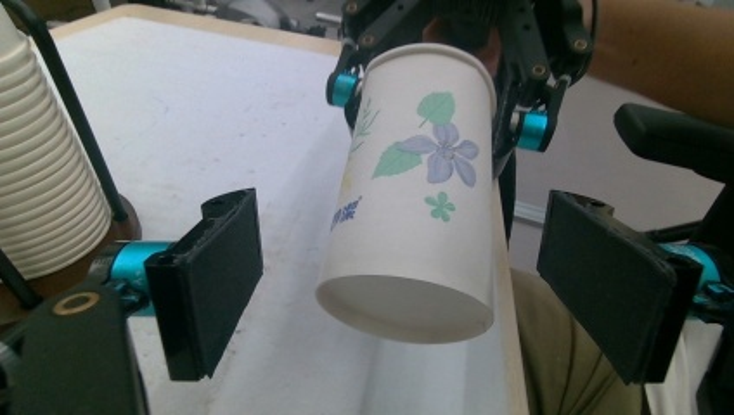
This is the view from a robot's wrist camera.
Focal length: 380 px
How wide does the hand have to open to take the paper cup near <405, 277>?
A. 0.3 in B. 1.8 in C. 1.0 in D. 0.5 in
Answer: B
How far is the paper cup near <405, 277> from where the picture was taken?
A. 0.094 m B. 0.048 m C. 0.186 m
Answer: A
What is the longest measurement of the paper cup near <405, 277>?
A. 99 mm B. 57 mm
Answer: A
